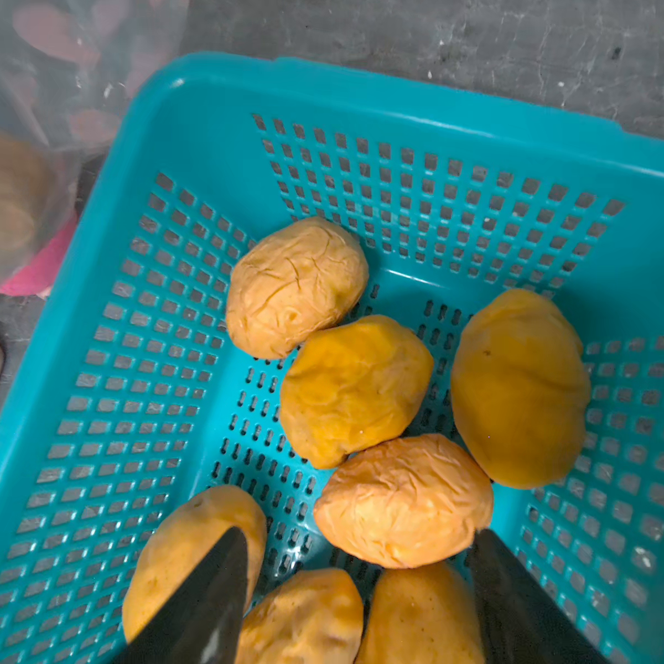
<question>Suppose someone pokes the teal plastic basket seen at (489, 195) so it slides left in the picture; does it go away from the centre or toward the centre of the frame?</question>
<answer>toward the centre</answer>
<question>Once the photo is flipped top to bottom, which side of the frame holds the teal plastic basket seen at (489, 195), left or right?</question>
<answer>right</answer>
